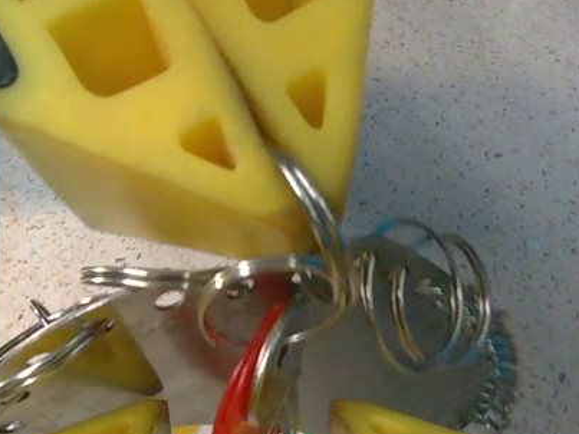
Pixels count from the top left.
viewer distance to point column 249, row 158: 0.06 m
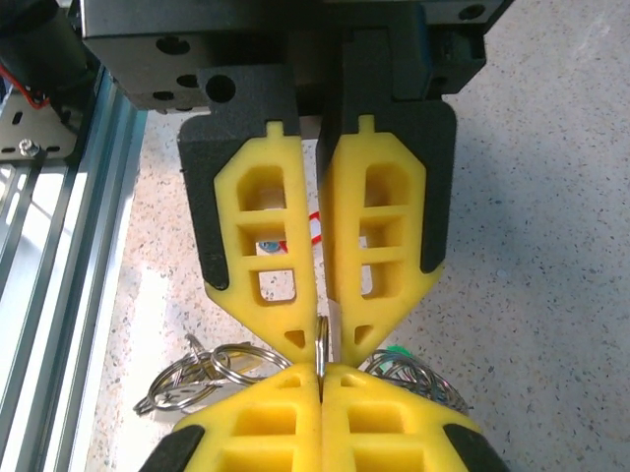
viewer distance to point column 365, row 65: 0.08 m
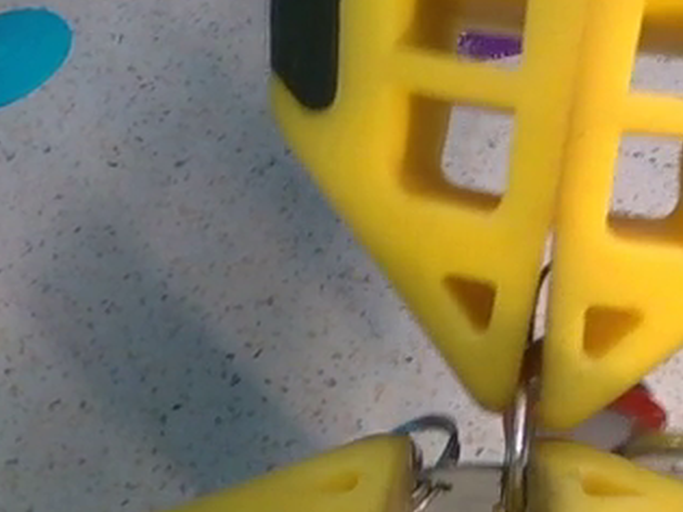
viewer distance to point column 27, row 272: 0.36 m
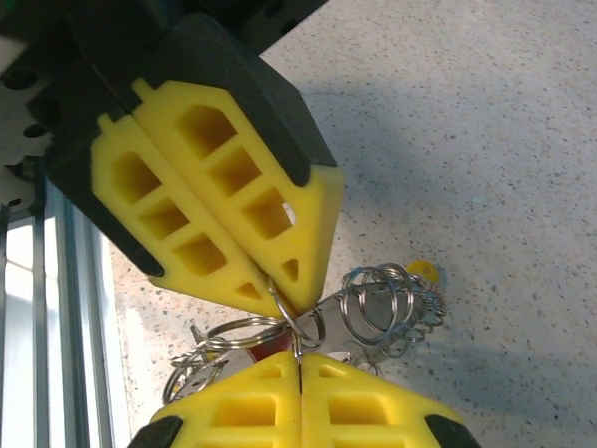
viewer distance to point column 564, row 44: 0.38 m
